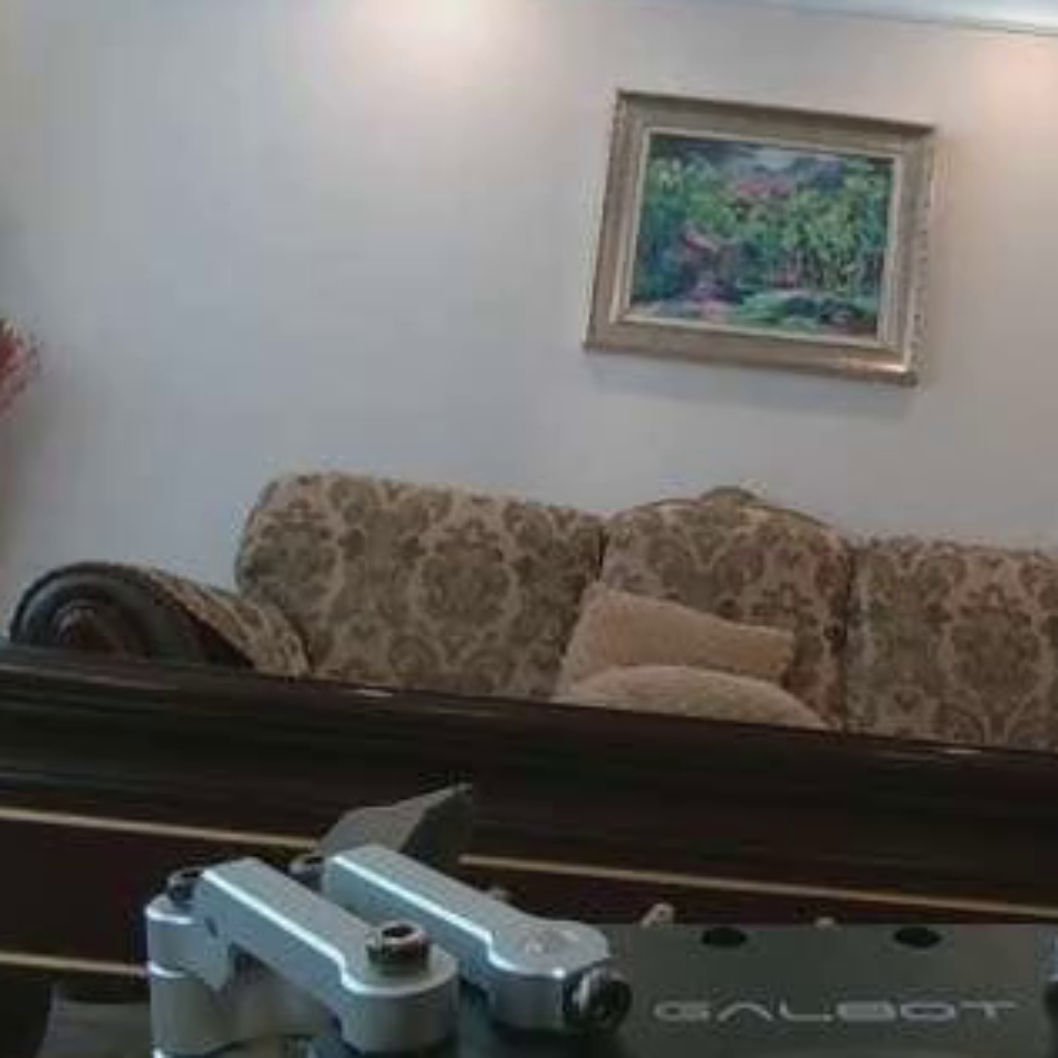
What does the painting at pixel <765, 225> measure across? approximately 77.9 centimeters
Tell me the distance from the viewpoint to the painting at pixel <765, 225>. approximately 318.8 centimeters
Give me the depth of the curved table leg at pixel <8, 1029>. approximately 150.9 centimeters
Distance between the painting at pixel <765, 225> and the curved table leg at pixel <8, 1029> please approximately 231.7 centimeters
